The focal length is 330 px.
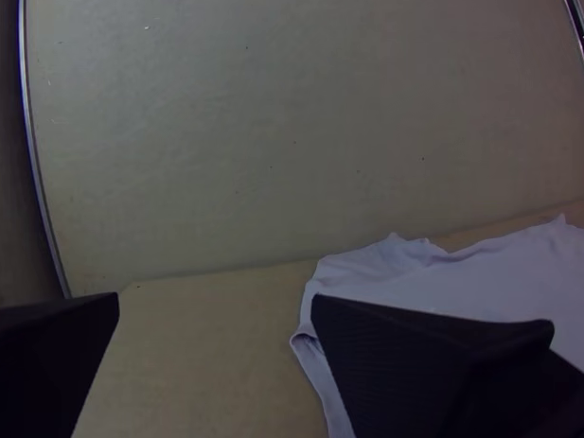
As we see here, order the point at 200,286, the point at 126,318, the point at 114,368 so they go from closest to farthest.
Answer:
the point at 114,368, the point at 126,318, the point at 200,286

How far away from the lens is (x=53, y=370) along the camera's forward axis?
2.05 inches

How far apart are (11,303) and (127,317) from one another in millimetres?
271

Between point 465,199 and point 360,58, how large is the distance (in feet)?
1.144

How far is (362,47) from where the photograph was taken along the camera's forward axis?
53.8cm

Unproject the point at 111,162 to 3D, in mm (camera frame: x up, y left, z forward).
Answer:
(105, 322, 521)

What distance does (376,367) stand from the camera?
0.073m

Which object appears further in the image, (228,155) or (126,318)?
(228,155)

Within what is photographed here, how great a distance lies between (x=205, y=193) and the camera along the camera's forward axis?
55.8 cm

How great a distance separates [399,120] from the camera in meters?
0.573

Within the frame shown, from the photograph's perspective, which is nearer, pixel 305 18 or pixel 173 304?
pixel 173 304

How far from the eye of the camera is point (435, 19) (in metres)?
0.540

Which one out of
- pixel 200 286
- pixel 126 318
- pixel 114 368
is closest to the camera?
pixel 114 368

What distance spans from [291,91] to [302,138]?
0.085 m

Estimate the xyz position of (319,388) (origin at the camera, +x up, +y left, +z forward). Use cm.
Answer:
(-14.3, -3.0, 25.4)

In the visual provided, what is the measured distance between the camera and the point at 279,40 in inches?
20.37

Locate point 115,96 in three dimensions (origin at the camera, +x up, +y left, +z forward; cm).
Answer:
(22.4, 30.7, 49.5)

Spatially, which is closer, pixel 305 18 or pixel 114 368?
pixel 114 368

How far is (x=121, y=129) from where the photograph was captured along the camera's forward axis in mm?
511

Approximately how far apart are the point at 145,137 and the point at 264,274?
0.317m

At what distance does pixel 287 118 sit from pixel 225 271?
0.296m

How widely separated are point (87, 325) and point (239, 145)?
0.505 m

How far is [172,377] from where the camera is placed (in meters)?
0.286
